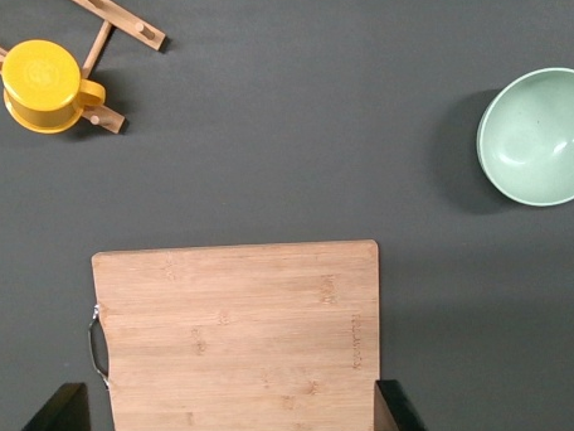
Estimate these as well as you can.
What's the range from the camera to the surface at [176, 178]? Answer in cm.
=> It's 55.5 centimetres away.
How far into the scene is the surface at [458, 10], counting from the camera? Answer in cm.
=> The surface at [458, 10] sits about 52.5 centimetres away.
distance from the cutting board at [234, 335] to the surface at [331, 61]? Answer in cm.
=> My estimate is 33.1 centimetres.
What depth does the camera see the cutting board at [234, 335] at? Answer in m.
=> Somewhere near 0.574 metres.
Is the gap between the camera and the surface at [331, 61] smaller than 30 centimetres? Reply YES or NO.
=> NO
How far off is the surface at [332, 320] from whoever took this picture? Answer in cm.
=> The depth is 56.9 centimetres.
